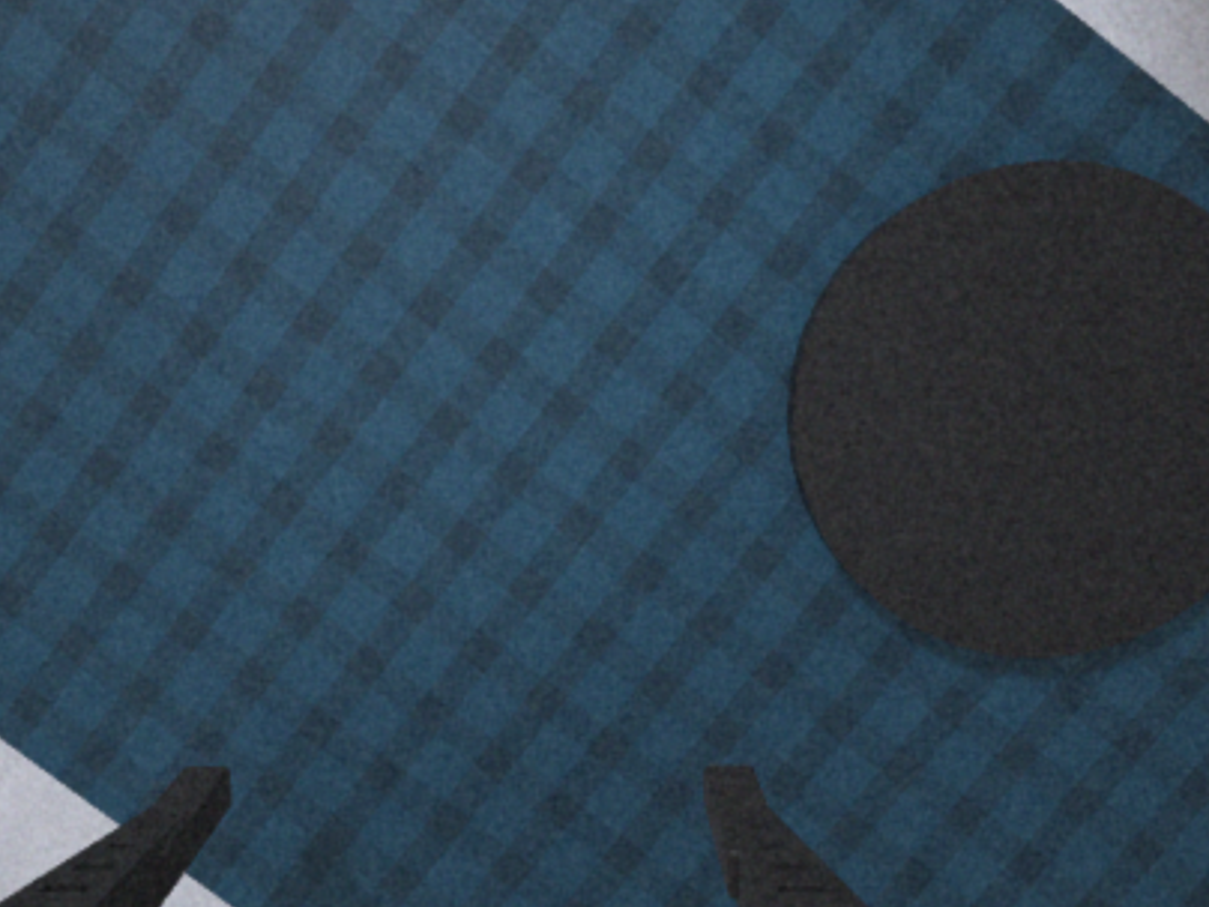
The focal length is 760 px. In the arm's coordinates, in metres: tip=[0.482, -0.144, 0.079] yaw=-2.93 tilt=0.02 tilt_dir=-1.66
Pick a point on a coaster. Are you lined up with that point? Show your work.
Coaster: at (1042, 408)
Spot straight below the gripper: (479, 728)
Error right in the image ≈ 0.099 m
Error up in the image ≈ 0.057 m
Image right, in the arm's axes = (cos(yaw), sin(yaw)) = (cos(-2.93), sin(-2.93)) = (-0.978, -0.210)
Image up, in the arm's axes = (-sin(yaw), cos(yaw)) = (0.210, -0.978)
Move = error right × image right + error up × image up = 0.099 × (-0.978, -0.210) + 0.057 × (0.210, -0.978) = (-0.085, -0.077) m
New position = tip + move = (0.482, -0.144) + (-0.085, -0.077) = (0.397, -0.221) m
Distance to move = √((-0.085)² + (-0.077)²) = 0.115 m
Lined up (within 0.02 m)? 0.115 ≥ 0.02, so no
